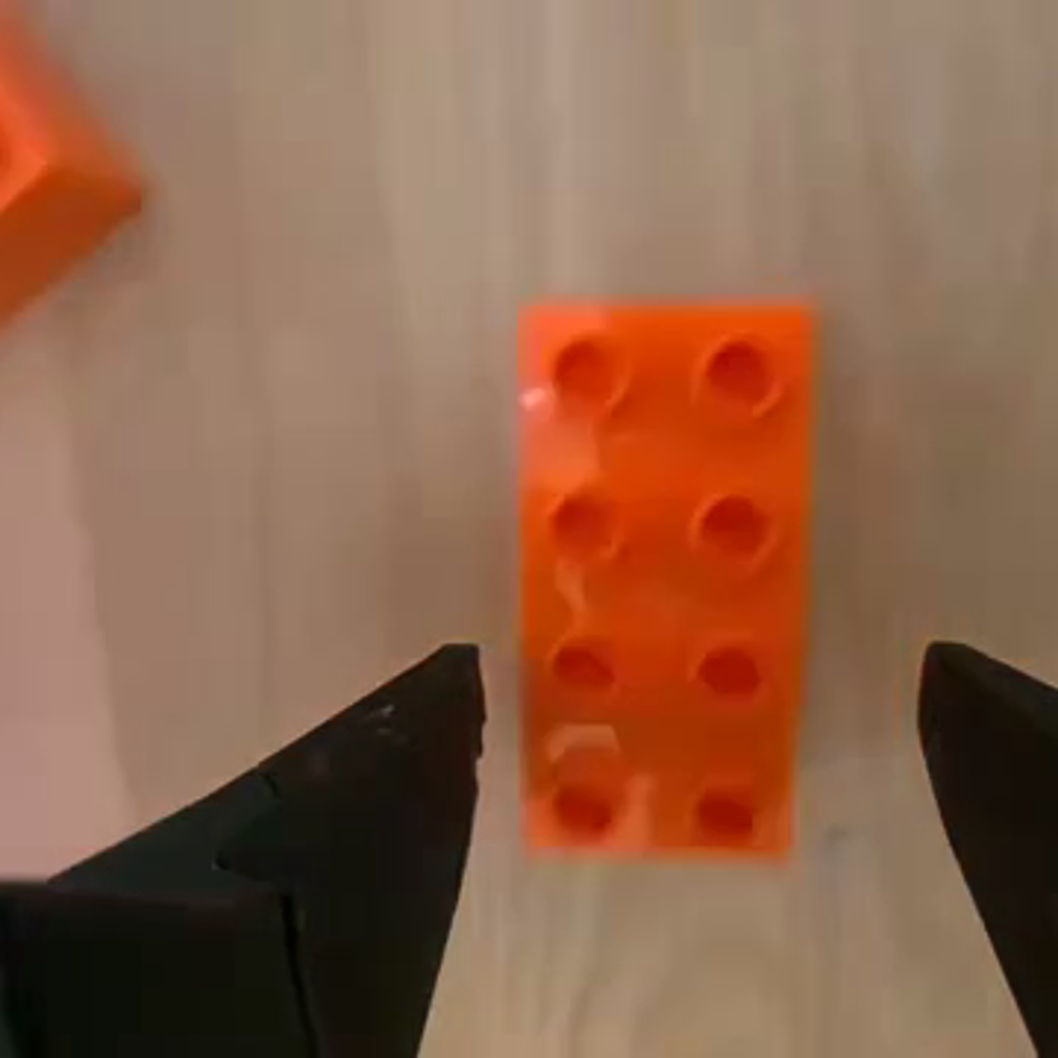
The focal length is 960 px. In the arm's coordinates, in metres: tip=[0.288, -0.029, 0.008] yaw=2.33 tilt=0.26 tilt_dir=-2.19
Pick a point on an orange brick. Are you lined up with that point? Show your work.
Orange brick: pixel (665, 574)
Going straight down, the gripper lands at: (706, 706)
Offset right in the image ≈ -0.005 m
Offset up in the image ≈ 0.015 m
Image right, in the arm's axes = (cos(yaw), sin(yaw)) = (cos(2.33), sin(2.33)) = (-0.688, 0.725)
Image up, in the arm's axes = (-sin(yaw), cos(yaw)) = (-0.725, -0.688)
Move = offset right × image right + offset up × image up = -0.005 × (-0.688, 0.725) + 0.015 × (-0.725, -0.688) = (-0.007, -0.014) m
New position = tip + move = (0.288, -0.029) + (-0.007, -0.014) = (0.281, -0.043) m
Distance to move = √((-0.007)² + (-0.014)²) = 0.016 m
Lined up (within 0.02 m)? 0.016 < 0.02, so yes
